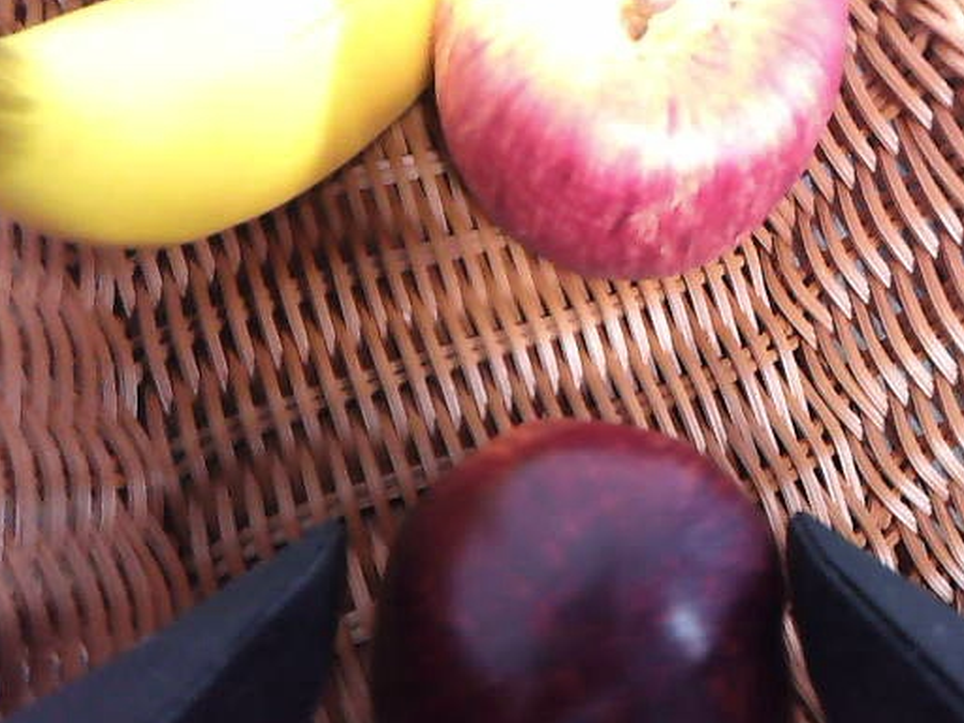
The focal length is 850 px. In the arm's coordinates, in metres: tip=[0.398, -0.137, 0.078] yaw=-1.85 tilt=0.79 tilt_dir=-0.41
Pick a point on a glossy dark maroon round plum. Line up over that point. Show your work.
Glossy dark maroon round plum: at (584, 607)
Going straight down, the gripper lands at: (576, 541)
Error right in the picture ≈ -0.001 m
Error up in the picture ≈ -0.012 m
Picture right, in the arm's axes = (cos(yaw), sin(yaw)) = (cos(-1.85), sin(-1.85)) = (-0.276, -0.961)
Picture up, in the arm's axes = (-sin(yaw), cos(yaw)) = (0.961, -0.276)
Move = error right · picture right + error up · picture up = -0.001 · (-0.276, -0.961) + (-0.012) · (0.961, -0.276) = (-0.011, 0.004) m
Target = tip + move = (0.398, -0.137) + (-0.011, 0.004) = (0.387, -0.133) m
Distance to move = √((-0.011)² + 0.004²) = 0.012 m
Already lined up (within 0.02 m)? 0.012 < 0.02, so yes
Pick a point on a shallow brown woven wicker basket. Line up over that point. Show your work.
Shallow brown woven wicker basket: at (575, 373)
Going straight down, the gripper lands at: (576, 541)
Error right in the picture ≈ 0.006 m
Error up in the picture ≈ 0.042 m
Picture right, in the arm's axes = (cos(yaw), sin(yaw)) = (cos(-1.85), sin(-1.85)) = (-0.276, -0.961)
Picture up, in the arm's axes = (-sin(yaw), cos(yaw)) = (0.961, -0.276)
Move = error right · picture right + error up · picture up = 0.006 · (-0.276, -0.961) + 0.042 · (0.961, -0.276) = (0.039, -0.017) m
Target = tip + move = (0.398, -0.137) + (0.039, -0.017) = (0.437, -0.154) m
Distance to move = √(0.039² + (-0.017)²) = 0.043 m
Already lined up (within 0.02 m)? 0.043 ≥ 0.02, so no
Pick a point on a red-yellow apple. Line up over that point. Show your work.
Red-yellow apple: at (641, 63)
Going straight down, the gripper lands at: (576, 541)
Error right in the picture ≈ 0.007 m
Error up in the picture ≈ 0.066 m
Picture right, in the arm's axes = (cos(yaw), sin(yaw)) = (cos(-1.85), sin(-1.85)) = (-0.276, -0.961)
Picture up, in the arm's axes = (-sin(yaw), cos(yaw)) = (0.961, -0.276)
Move = error right · picture right + error up · picture up = 0.007 · (-0.276, -0.961) + 0.066 · (0.961, -0.276) = (0.061, -0.025) m
Target = tip + move = (0.398, -0.137) + (0.061, -0.025) = (0.459, -0.162) m
Distance to move = √(0.061² + (-0.025)²) = 0.066 m
Already lined up (within 0.02 m)? 0.066 ≥ 0.02, so no
